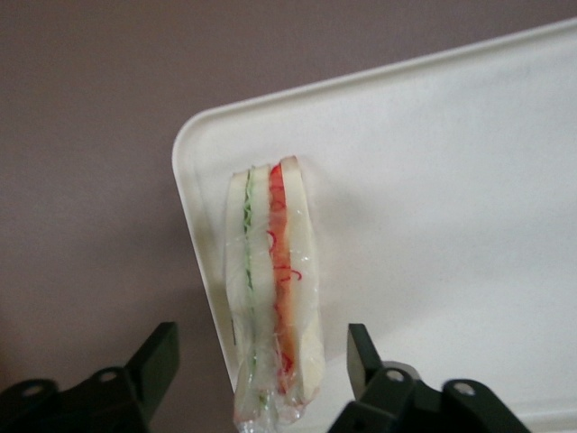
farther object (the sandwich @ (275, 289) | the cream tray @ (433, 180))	the cream tray
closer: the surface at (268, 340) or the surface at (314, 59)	the surface at (268, 340)
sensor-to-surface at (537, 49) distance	21 centimetres
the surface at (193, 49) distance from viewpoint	23 centimetres
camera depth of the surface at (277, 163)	24 centimetres
